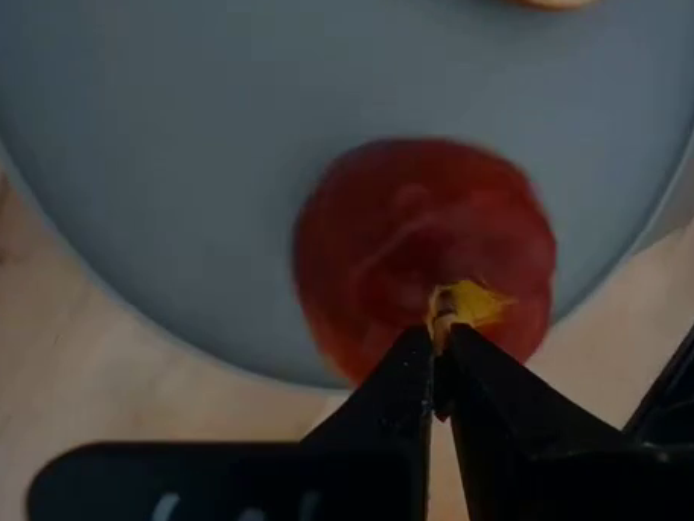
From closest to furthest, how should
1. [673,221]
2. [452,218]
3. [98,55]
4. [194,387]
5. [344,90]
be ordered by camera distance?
[452,218] < [98,55] < [344,90] < [194,387] < [673,221]

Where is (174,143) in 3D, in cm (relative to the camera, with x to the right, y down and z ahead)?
(-5.2, -3.6, 15.7)

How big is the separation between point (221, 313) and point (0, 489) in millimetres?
105

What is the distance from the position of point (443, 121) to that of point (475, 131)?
0.015 metres

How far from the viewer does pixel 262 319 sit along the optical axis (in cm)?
17.8

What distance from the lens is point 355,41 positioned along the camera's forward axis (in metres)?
0.164

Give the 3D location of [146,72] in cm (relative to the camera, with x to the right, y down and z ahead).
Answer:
(-5.7, -5.4, 15.0)

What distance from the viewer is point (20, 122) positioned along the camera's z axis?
0.140m

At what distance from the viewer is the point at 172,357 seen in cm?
19.1

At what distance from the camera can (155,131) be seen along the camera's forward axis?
15.4 cm

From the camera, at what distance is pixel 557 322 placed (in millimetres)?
225

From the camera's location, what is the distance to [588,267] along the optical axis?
0.718 feet

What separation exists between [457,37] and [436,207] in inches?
3.41

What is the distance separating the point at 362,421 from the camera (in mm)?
64

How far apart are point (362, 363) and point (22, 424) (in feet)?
0.432

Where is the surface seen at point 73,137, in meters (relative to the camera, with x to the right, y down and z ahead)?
(-0.076, -0.034, 0.146)

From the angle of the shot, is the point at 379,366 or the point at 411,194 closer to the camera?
the point at 379,366

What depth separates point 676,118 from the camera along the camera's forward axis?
8.16 inches

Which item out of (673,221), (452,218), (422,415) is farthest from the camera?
(673,221)

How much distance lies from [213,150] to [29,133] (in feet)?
0.155

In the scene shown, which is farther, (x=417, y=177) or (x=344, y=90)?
(x=344, y=90)

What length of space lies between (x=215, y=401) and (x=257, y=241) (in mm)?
72

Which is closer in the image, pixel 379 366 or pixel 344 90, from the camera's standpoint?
pixel 379 366
